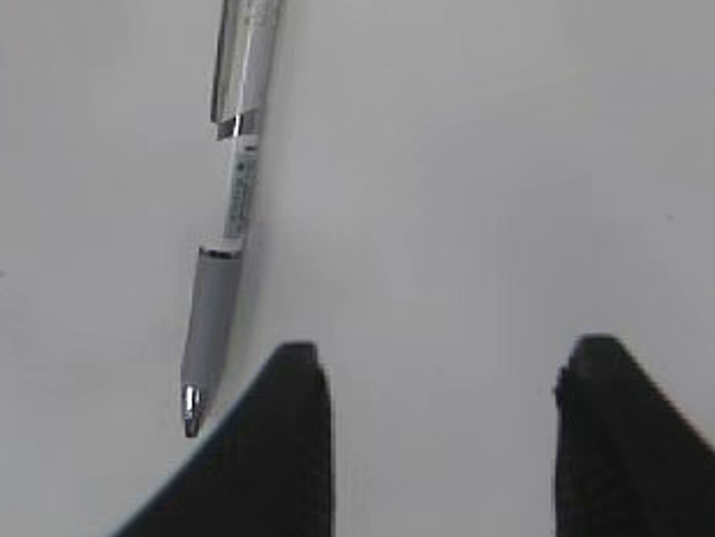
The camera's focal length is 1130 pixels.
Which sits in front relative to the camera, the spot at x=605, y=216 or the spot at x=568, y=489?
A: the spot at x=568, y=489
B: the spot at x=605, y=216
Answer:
A
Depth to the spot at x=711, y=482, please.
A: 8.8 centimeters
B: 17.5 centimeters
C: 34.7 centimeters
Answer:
A
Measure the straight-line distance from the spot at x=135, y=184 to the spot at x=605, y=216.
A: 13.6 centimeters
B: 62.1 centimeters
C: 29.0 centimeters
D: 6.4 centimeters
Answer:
A
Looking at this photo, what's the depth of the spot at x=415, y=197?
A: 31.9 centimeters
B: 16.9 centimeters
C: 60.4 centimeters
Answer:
A
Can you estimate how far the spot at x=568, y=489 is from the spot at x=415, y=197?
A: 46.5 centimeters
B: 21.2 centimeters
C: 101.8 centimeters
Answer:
B
